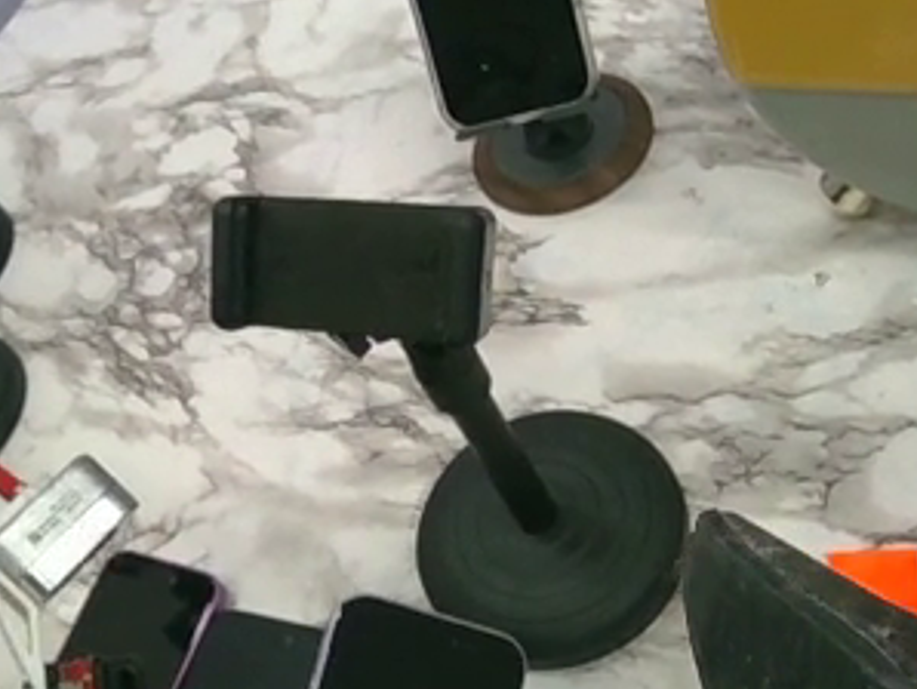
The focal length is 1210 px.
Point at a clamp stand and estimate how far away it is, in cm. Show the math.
Location: (561, 161)
Edges: (486, 192), (649, 113)
Apparent size = √((649 − 486)² + (192 − 113)²) = 181 px
Actual size ≈ 9.1 cm
Distance = focal length × actual size / apparent size = 1210 × 9.1 / 181 = 60.8 cm
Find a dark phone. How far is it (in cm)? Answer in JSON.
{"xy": [152, 607], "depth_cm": 55.2}
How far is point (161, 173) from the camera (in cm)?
74.1
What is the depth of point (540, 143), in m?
0.610
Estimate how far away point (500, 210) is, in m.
0.616
